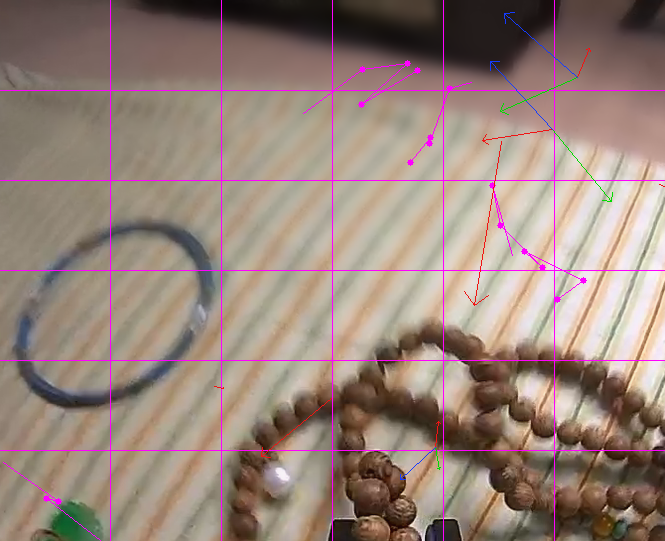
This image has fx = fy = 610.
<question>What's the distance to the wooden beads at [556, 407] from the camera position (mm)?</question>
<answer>147 mm or so.</answer>
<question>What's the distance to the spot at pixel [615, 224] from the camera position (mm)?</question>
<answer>Estimated at 180 mm.</answer>
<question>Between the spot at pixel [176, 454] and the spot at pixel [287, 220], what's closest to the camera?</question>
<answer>It's the spot at pixel [176, 454].</answer>
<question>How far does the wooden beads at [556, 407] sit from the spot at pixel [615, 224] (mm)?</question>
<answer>I get 69 mm.</answer>
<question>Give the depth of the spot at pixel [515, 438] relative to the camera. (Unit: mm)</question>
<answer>Looks like 143 mm.</answer>
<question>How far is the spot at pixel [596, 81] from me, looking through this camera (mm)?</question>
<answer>Roughly 236 mm.</answer>
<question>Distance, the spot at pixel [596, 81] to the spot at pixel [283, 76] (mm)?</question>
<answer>133 mm</answer>
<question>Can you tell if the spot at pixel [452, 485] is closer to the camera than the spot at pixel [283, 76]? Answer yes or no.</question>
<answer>yes</answer>
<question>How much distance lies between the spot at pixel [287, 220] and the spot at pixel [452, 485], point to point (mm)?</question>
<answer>It's about 102 mm.</answer>
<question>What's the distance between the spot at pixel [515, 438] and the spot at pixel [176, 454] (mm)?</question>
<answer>Straight line: 90 mm.</answer>
